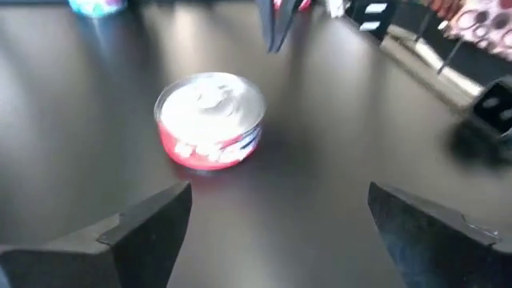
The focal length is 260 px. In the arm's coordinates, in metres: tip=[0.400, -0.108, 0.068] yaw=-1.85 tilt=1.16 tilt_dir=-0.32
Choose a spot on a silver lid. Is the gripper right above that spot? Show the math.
Silver lid: pixel (210, 120)
Spot straight below the gripper: (265, 261)
Error right in the picture ~ -0.043 m
Error up in the picture ~ 0.080 m
Picture right, in the arm's axes = (cos(yaw), sin(yaw)) = (cos(-1.85), sin(-1.85)) = (-0.276, -0.961)
Picture up, in the arm's axes = (-sin(yaw), cos(yaw)) = (0.961, -0.276)
Move = error right * picture right + error up * picture up = -0.043 * (-0.276, -0.961) + 0.080 * (0.961, -0.276) = (0.089, 0.019) m
New position = tip + move = (0.400, -0.108) + (0.089, 0.019) = (0.489, -0.089) m
Length of the move = sqrt(0.089**2 + 0.019**2) = 0.091 m
Lined up (within 0.02 m)? 0.091 >= 0.02, so no
